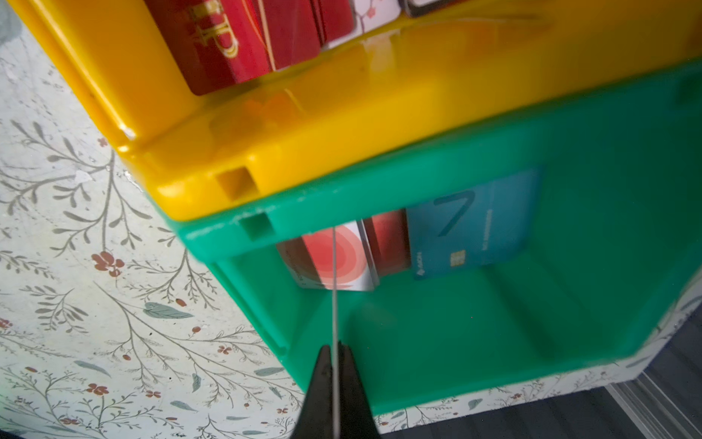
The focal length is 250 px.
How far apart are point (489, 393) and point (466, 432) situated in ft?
0.413

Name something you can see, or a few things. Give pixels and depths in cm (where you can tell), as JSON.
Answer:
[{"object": "green bin", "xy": [477, 340], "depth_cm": 12.7}, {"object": "pale credit card", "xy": [335, 298]}]

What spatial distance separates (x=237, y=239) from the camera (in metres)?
0.056

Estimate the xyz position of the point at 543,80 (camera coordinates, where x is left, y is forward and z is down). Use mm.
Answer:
(-35, 48, -24)

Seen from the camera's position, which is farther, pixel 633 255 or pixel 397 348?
pixel 397 348

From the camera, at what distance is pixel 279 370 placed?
0.239m

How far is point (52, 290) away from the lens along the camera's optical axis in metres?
0.156

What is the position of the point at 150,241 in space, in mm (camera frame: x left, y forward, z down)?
(120, 145, 12)

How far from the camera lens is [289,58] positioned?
3.75 inches

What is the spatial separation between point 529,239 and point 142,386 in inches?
13.21

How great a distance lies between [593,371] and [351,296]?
13.69 inches

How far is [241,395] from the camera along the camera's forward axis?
0.841 feet

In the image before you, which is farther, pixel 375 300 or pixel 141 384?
pixel 141 384

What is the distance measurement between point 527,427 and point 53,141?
1.893 feet

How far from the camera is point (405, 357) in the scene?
0.128 meters

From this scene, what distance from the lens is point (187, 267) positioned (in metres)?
0.159

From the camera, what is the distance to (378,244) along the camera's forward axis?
0.146m
